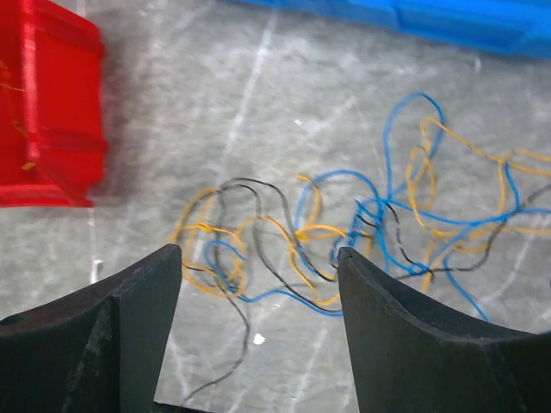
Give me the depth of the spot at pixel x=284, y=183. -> Approx. 30.0 cm
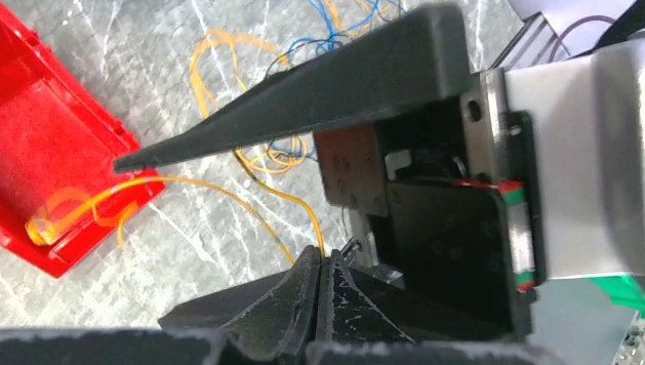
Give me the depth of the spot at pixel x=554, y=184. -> Approx. 11.1 cm
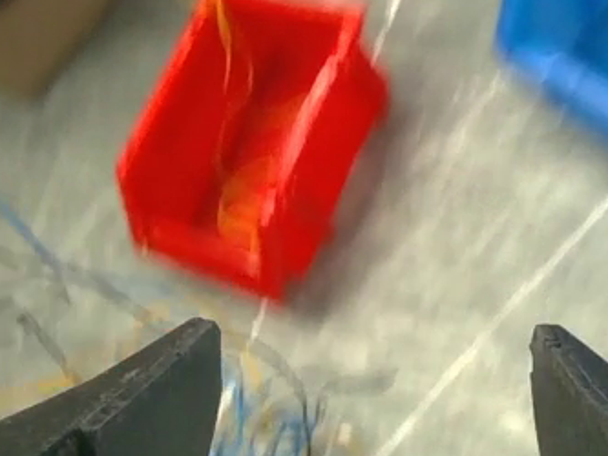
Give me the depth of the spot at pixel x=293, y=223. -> Approx. 48.3 cm
